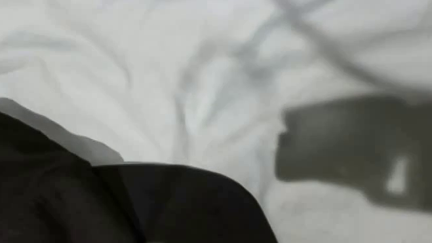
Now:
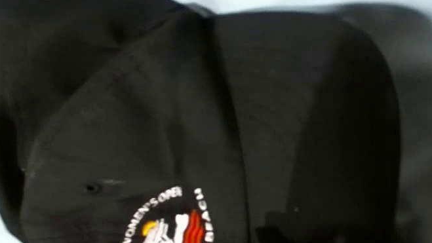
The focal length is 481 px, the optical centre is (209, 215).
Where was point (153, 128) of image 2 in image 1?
out of view
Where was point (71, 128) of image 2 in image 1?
out of view
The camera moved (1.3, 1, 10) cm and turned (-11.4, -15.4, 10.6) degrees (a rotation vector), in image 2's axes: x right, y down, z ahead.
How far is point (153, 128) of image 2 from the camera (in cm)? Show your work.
Same point in image 1: out of view, so can't triangulate
Estimated depth: about 19.3 cm
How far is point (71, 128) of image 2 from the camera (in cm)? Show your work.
Same point in image 1: out of view, so can't triangulate
Estimated depth: about 20.0 cm
